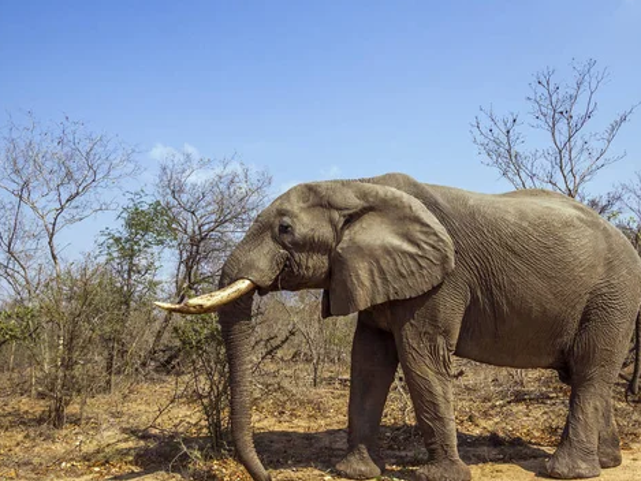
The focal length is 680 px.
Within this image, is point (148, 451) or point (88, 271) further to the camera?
point (88, 271)

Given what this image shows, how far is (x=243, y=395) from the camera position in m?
6.77

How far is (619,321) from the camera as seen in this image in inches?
290

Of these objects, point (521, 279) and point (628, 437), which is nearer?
point (521, 279)

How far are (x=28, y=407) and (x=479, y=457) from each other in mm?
7814

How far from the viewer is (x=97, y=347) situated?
10.9 m

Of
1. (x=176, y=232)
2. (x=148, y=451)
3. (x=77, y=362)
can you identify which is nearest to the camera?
(x=148, y=451)

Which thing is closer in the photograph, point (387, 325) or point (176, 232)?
point (387, 325)

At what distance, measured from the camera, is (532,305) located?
7161mm

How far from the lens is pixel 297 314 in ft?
49.9

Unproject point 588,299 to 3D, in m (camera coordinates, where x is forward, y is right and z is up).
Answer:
(7.34, 2.93, -0.65)

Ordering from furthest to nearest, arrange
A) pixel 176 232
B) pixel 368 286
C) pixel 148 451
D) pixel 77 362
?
pixel 176 232
pixel 77 362
pixel 148 451
pixel 368 286

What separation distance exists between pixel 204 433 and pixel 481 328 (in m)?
4.03

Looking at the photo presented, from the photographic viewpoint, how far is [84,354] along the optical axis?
10.0 m

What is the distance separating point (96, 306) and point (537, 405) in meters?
7.27

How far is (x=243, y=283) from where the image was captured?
682 cm

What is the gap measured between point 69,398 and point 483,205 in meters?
6.69

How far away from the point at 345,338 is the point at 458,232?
9487mm

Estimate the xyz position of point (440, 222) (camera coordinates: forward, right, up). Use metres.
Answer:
(7.34, 1.31, 0.20)

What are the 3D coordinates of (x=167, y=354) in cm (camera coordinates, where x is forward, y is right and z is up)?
(1496, -340, -253)

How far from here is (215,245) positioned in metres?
17.3

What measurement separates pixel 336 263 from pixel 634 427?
540 cm

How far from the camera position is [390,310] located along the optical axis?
7175mm
